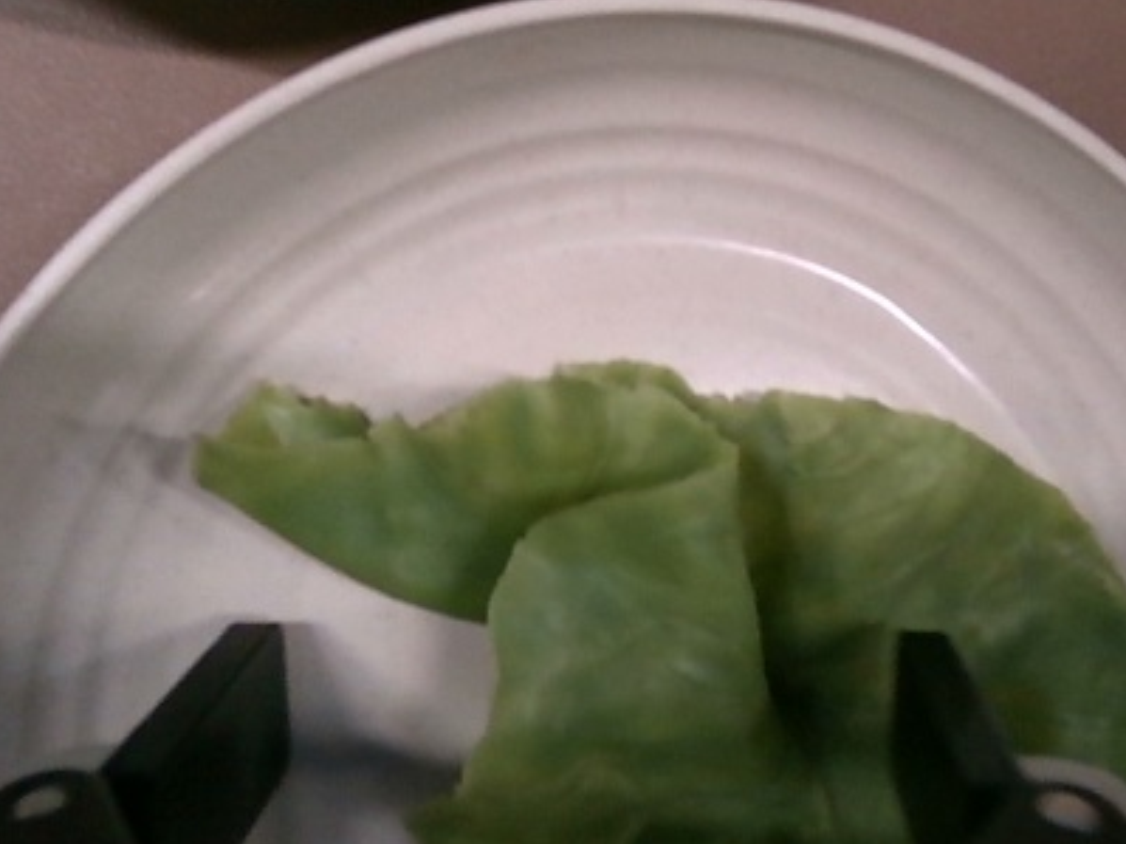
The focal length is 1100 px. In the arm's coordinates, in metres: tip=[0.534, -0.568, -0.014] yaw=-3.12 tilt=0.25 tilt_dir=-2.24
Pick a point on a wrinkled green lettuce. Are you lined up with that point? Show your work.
Wrinkled green lettuce: at (692, 571)
Where the gripper would land: (592, 688)
Error right in the image ≈ 0.009 m
Error up in the image ≈ 0.022 m
Image right, in the arm's axes = (cos(yaw), sin(yaw)) = (cos(-3.12), sin(-3.12)) = (-1.000, -0.022)
Image up, in the arm's axes = (-sin(yaw), cos(yaw)) = (0.022, -1.000)
Move = error right · image right + error up · image up = 0.009 · (-1.000, -0.022) + 0.022 · (0.022, -1.000) = (-0.009, -0.022) m
Goal = tip + move = (0.534, -0.568) + (-0.009, -0.022) = (0.525, -0.590) m
Distance to move = √((-0.009)² + (-0.022)²) = 0.024 m
Lined up (within 0.02 m)? 0.024 ≥ 0.02, so no
